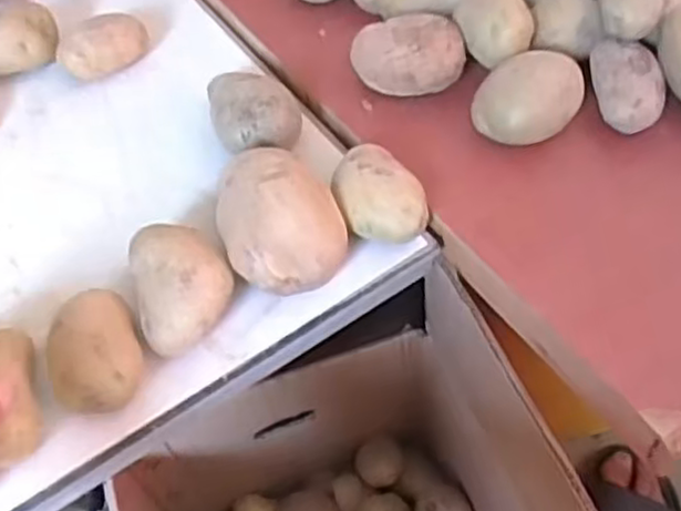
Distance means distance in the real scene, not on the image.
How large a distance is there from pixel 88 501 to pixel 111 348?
25.9 centimetres

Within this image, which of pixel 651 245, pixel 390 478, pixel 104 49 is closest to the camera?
pixel 651 245

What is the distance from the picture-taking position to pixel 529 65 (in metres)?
0.501

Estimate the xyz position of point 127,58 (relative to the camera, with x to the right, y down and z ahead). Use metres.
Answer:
(-0.165, -0.154, 0.613)

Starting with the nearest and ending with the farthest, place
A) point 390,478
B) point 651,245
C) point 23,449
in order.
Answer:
point 23,449 → point 651,245 → point 390,478

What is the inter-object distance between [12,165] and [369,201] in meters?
0.282

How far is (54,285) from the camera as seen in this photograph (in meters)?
0.522

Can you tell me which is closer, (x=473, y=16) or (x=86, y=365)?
(x=86, y=365)

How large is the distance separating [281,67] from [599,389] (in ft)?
1.110

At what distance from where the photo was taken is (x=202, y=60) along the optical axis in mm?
628

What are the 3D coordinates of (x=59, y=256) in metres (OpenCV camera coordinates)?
(-0.190, 0.001, 0.537)

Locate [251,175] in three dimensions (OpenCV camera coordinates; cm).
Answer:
(-5.4, -4.9, 48.1)

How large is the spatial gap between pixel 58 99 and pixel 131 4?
115 mm

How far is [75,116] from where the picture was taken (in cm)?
61.3

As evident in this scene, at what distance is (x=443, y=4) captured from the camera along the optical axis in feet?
1.859

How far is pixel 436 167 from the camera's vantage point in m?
0.534

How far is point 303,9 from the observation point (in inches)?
24.88

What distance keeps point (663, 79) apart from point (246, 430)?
43.9 centimetres

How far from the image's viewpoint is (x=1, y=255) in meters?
0.538

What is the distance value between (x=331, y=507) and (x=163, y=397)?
1.085 ft

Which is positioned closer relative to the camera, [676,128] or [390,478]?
[676,128]

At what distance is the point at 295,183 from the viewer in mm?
476
